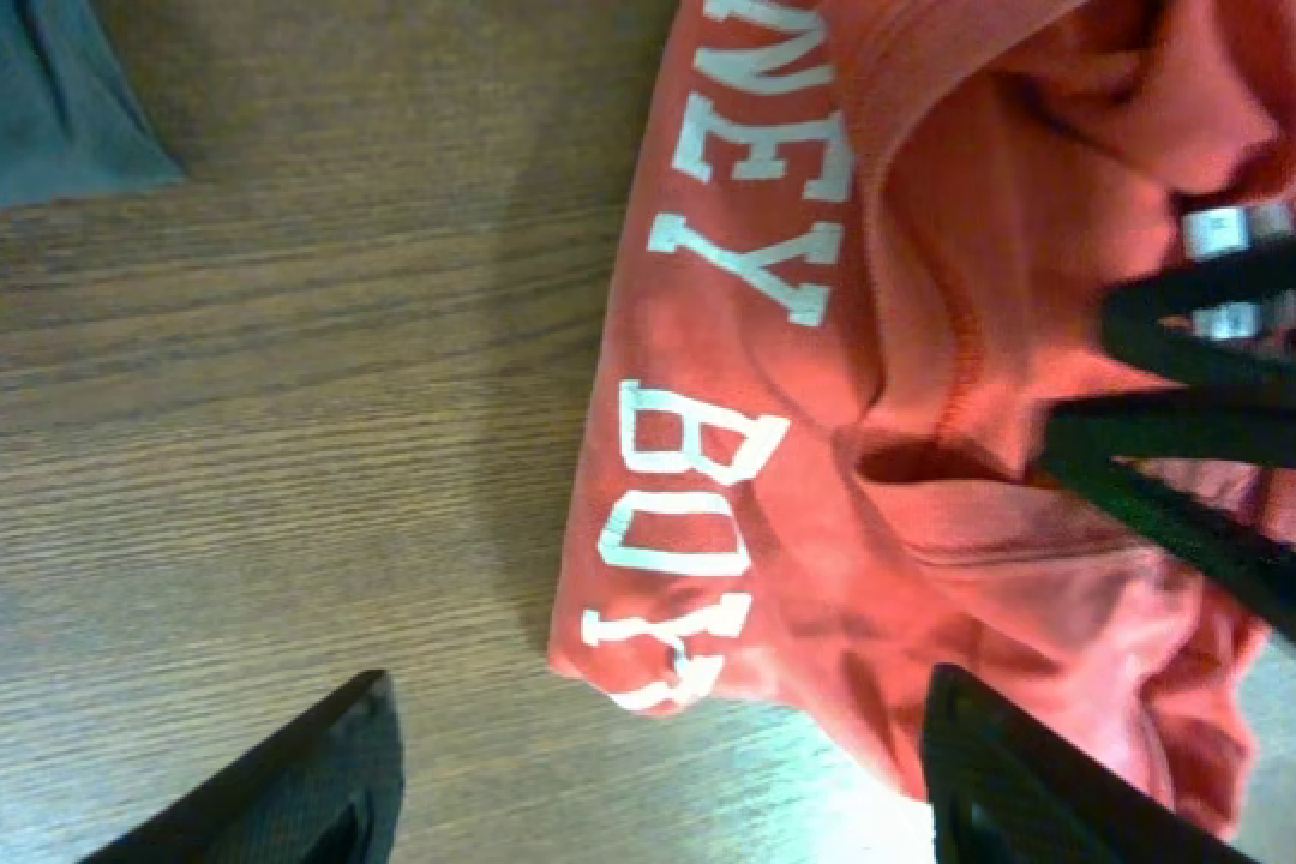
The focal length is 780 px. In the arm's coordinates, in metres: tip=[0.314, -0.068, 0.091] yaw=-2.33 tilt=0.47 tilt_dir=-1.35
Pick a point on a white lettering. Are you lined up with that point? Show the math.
White lettering: at (642, 502)
Where the gripper would land: (559, 552)
Offset right in the image ~ 0.015 m
Offset up in the image ~ 0.014 m
Image right, in the arm's axes = (cos(yaw), sin(yaw)) = (cos(-2.33), sin(-2.33)) = (-0.688, -0.725)
Image up, in the arm's axes = (-sin(yaw), cos(yaw)) = (0.725, -0.688)
Move = offset right * image right + offset up * image up = 0.015 * (-0.688, -0.725) + 0.014 * (0.725, -0.688) = (0.000, -0.021) m
Target = tip + move = (0.314, -0.068) + (0.000, -0.021) = (0.314, -0.089) m
Length of the move = sqrt(0.000**2 + (-0.021)**2) = 0.021 m
Lined up (within 0.02 m)? 0.021 >= 0.02, so no
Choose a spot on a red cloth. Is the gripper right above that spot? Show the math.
Red cloth: at (822, 543)
Where the gripper would land: (559, 552)
Offset right in the image ~ 0.057 m
Offset up in the image ~ 0.003 m
Image right, in the arm's axes = (cos(yaw), sin(yaw)) = (cos(-2.33), sin(-2.33)) = (-0.688, -0.725)
Image up, in the arm's axes = (-sin(yaw), cos(yaw)) = (0.725, -0.688)
Move = offset right * image right + offset up * image up = 0.057 * (-0.688, -0.725) + 0.003 * (0.725, -0.688) = (-0.037, -0.043) m
Target = tip + move = (0.314, -0.068) + (-0.037, -0.043) = (0.277, -0.111) m
Length of the move = sqrt((-0.037)**2 + (-0.043)**2) = 0.057 m
Lined up (within 0.02 m)? 0.057 >= 0.02, so no
